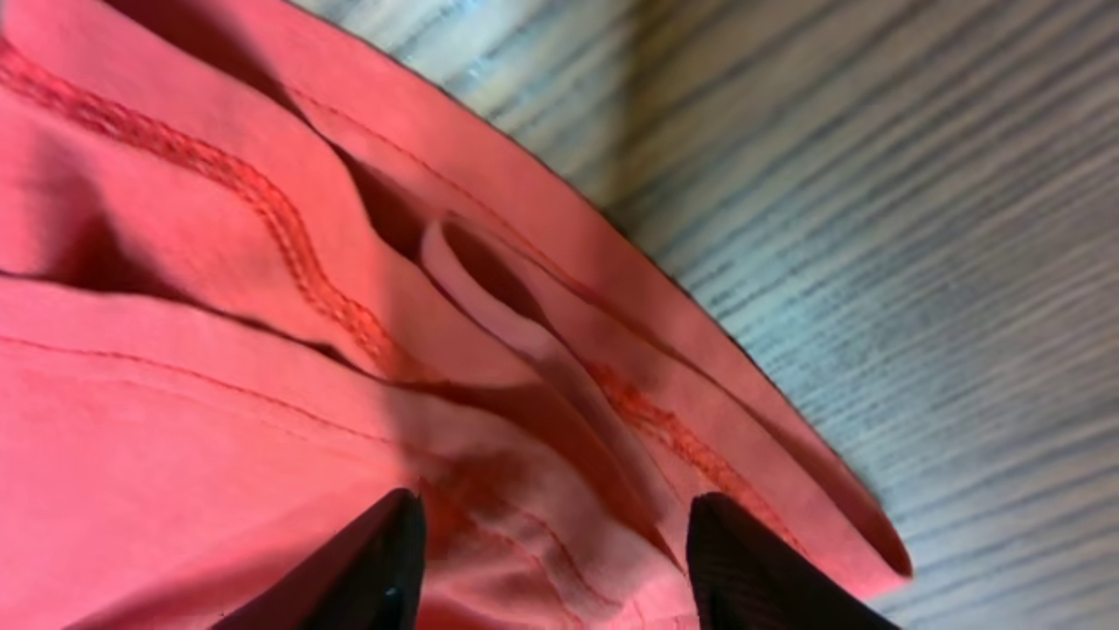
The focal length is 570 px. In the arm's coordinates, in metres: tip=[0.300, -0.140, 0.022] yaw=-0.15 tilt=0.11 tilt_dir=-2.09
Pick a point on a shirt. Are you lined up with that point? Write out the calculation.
Shirt: pixel (212, 352)
Where the gripper would land: (559, 424)
Gap right in the image ≈ -0.070 m
Gap up in the image ≈ 0.014 m
Image right, in the arm's axes = (cos(yaw), sin(yaw)) = (cos(-0.15), sin(-0.15)) = (0.989, -0.149)
Image up, in the arm's axes = (-sin(yaw), cos(yaw)) = (0.149, 0.989)
Move = gap right × image right + gap up × image up = -0.070 × (0.989, -0.149) + 0.014 × (0.149, 0.989) = (-0.067, 0.024) m
Goal = tip + move = (0.300, -0.140) + (-0.067, 0.024) = (0.233, -0.116) m
Length of the move = √((-0.067)² + 0.024²) = 0.071 m
Lined up (within 0.02 m)? 0.071 ≥ 0.02, so no
